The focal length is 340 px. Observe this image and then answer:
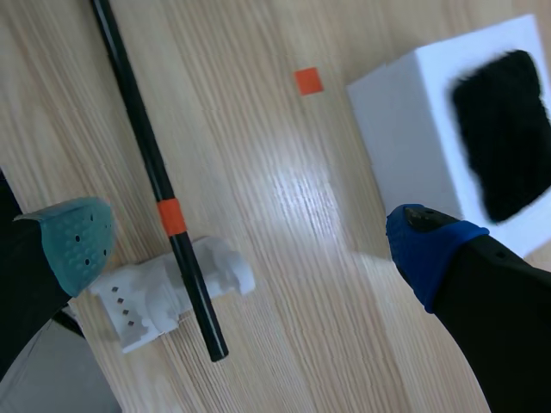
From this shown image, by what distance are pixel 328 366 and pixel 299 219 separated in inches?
4.81

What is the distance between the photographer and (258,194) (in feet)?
0.80

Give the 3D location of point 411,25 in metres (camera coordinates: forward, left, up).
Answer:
(0.283, -0.111, 0.152)

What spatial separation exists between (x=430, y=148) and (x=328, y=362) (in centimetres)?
18.2

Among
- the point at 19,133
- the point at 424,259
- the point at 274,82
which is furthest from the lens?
the point at 274,82

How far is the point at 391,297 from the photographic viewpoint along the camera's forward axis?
0.29 meters

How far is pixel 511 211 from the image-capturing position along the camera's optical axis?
8.32 inches

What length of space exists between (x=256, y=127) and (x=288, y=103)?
3.2cm

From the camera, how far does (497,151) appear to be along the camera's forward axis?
20.7 centimetres

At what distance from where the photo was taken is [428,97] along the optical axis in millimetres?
197

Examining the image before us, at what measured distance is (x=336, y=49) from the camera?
26.1 centimetres

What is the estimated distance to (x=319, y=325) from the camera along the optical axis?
266 millimetres

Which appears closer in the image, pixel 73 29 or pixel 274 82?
pixel 73 29

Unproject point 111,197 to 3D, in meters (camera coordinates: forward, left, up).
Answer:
(0.212, 0.107, 0.004)

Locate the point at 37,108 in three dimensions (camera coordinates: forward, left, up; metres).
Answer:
(0.197, 0.144, 0.057)

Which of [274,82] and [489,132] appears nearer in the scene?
[489,132]

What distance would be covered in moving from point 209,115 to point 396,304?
21.7 centimetres

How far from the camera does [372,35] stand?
271 millimetres

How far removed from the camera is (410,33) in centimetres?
28.3

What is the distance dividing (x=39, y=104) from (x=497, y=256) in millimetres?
238

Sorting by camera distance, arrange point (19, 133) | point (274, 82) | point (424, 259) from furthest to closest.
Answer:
1. point (274, 82)
2. point (19, 133)
3. point (424, 259)

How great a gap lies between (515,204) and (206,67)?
0.22 m
